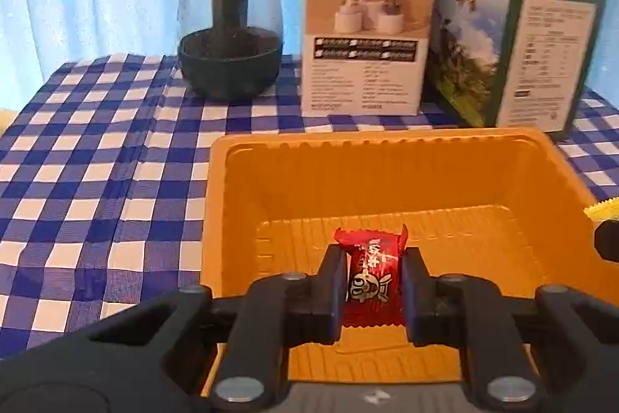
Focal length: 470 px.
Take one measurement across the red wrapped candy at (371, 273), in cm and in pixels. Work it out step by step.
Real size ≈ 3.1 cm
Opposite edges: (370, 229), (373, 326)
Size in the image = √((373 - 370)² + (326 - 229)²) = 97 px
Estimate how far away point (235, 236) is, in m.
0.285
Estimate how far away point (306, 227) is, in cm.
35.6
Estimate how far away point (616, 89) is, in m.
0.834
